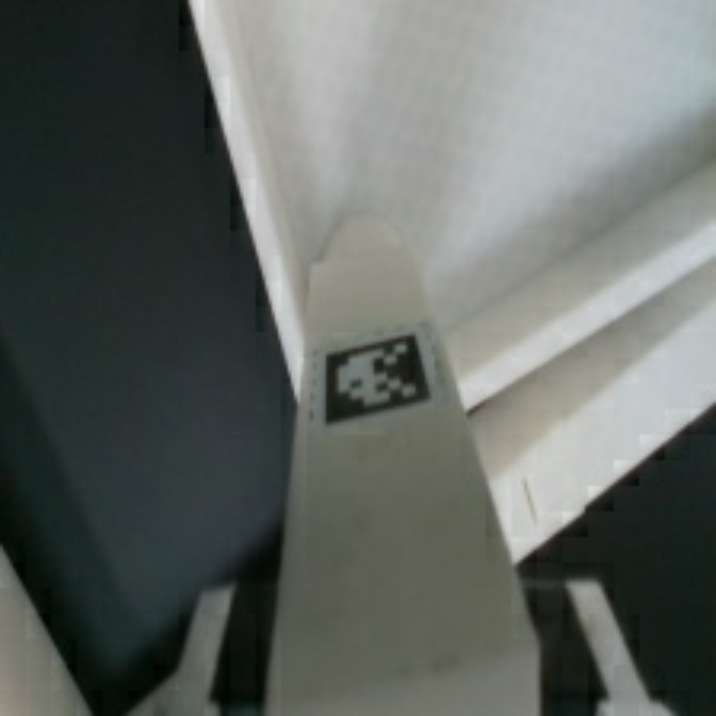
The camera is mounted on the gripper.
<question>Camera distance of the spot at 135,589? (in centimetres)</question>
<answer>About 20.6 cm.</answer>
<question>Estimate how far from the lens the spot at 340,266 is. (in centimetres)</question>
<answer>About 14.0 cm.</answer>
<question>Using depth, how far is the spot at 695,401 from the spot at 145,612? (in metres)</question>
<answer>About 0.209 m.</answer>
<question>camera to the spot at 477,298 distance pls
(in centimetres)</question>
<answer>About 18.4 cm.</answer>
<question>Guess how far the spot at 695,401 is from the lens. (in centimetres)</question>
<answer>About 16.6 cm.</answer>
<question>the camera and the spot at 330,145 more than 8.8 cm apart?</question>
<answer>Yes.</answer>
